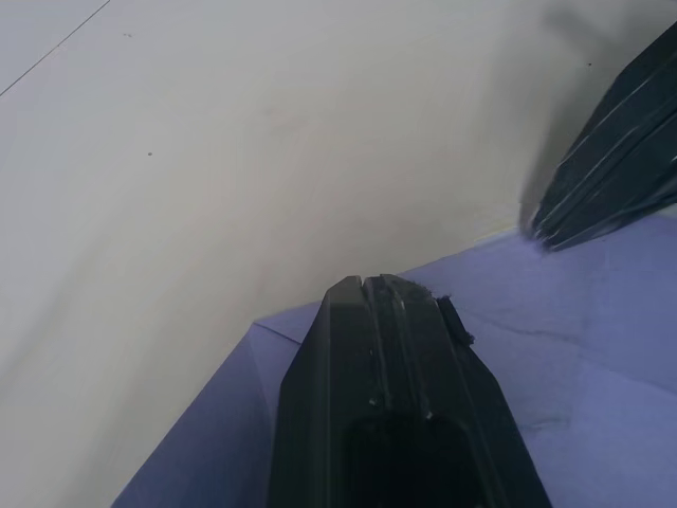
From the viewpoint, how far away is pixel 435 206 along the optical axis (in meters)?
0.117

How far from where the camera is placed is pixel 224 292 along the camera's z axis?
11.4 centimetres

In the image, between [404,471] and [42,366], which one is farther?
[42,366]

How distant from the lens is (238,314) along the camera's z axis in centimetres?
11.0

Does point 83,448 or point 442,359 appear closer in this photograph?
point 442,359

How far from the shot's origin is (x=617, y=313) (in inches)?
3.67

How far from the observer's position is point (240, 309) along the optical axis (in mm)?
111

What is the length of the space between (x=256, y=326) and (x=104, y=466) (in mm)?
46

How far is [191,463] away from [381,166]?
93 mm

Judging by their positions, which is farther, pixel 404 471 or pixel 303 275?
pixel 303 275

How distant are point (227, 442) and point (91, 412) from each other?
0.045 meters

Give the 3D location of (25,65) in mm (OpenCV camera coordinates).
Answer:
(-148, -89, 195)

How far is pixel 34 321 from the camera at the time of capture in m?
0.121

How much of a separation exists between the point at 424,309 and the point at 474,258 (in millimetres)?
40

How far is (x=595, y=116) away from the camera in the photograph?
0.317ft

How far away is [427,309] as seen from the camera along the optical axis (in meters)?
0.073

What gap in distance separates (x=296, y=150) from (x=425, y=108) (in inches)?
1.79

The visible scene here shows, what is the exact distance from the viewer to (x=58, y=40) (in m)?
0.201

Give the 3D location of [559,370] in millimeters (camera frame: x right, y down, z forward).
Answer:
(47, 25, 88)

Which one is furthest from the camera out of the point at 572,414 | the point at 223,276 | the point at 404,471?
the point at 223,276

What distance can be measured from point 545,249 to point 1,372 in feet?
0.491

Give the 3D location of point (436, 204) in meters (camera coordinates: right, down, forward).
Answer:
(0.027, -0.014, 0.118)

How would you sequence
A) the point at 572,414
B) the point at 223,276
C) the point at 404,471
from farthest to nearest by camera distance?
the point at 223,276 > the point at 572,414 > the point at 404,471
